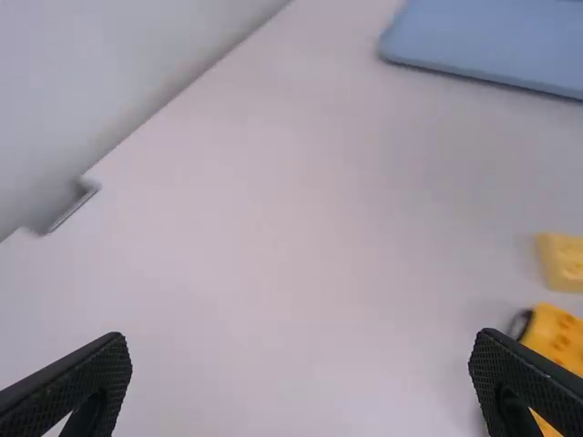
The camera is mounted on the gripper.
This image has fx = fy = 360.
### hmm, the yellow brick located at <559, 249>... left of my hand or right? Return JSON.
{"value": "right"}

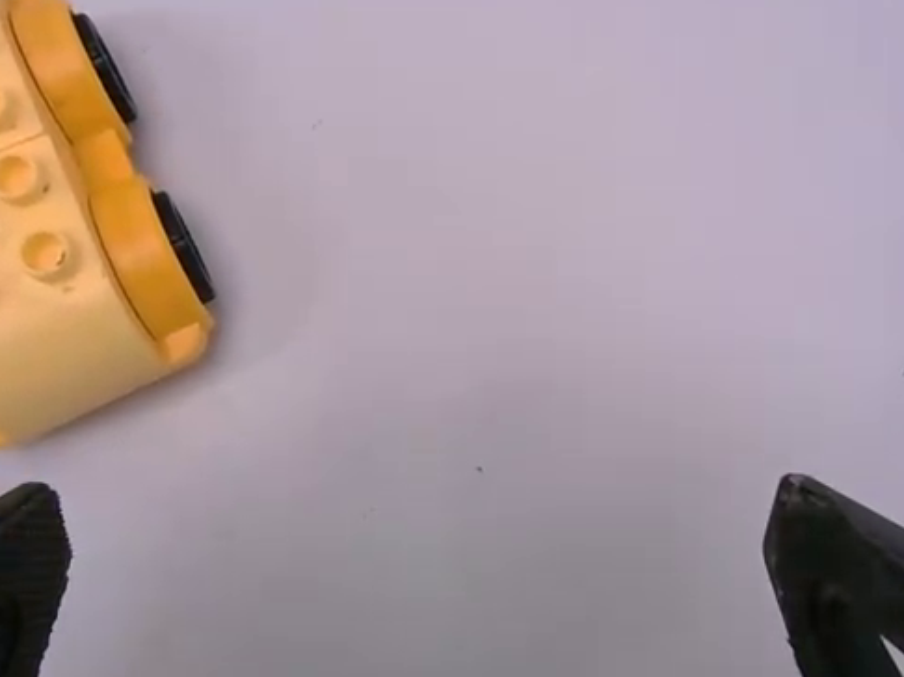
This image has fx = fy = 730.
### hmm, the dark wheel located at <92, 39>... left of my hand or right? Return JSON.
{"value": "left"}

